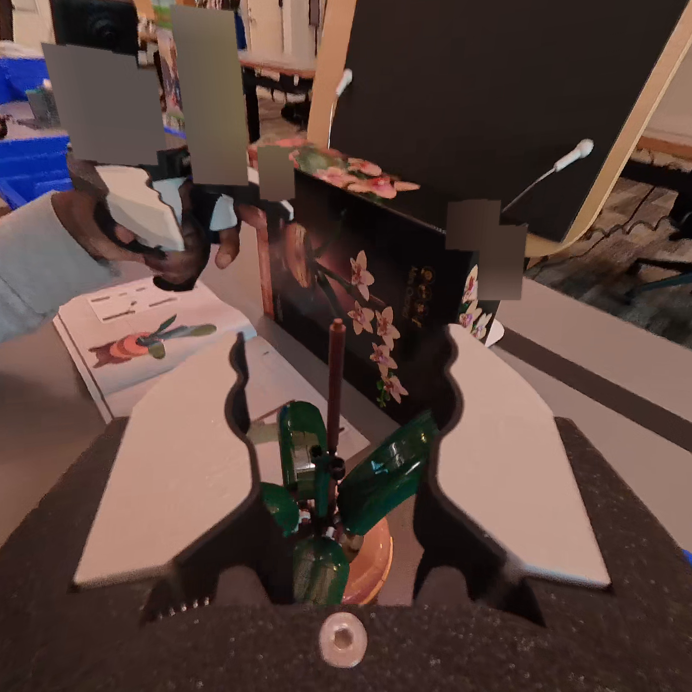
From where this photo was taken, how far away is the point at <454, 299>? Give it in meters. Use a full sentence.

The point at <454, 299> has a depth from the camera of 0.270 meters.

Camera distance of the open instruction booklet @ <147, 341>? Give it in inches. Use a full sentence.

From the lens, the open instruction booklet @ <147, 341> is about 17.2 inches away.

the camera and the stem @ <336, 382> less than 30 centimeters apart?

yep

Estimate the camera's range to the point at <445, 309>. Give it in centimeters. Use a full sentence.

The depth of the point at <445, 309> is 28.0 centimeters.

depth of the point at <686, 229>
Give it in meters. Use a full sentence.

The point at <686, 229> lies at roughly 1.715 meters from the camera.

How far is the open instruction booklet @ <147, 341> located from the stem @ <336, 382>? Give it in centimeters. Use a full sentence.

distance from the open instruction booklet @ <147, 341> to the stem @ <336, 382> is roughly 35.1 centimeters

